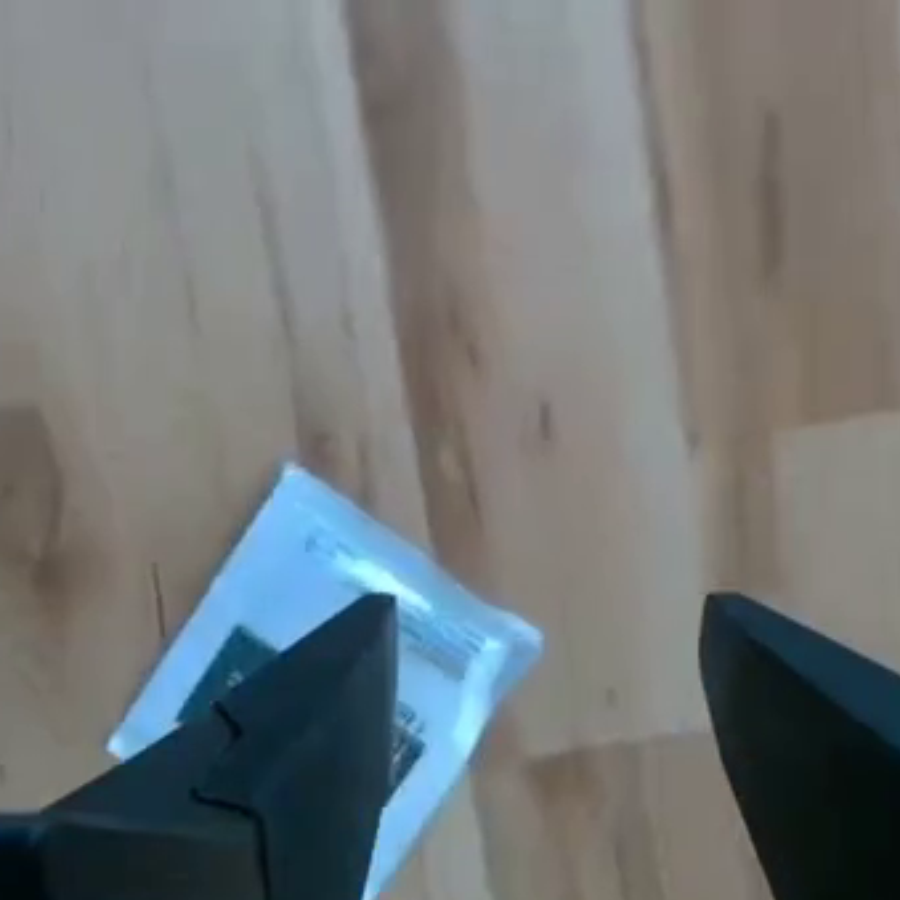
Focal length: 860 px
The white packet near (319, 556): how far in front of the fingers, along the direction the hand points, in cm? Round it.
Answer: 3 cm
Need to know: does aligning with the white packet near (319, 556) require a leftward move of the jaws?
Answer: yep
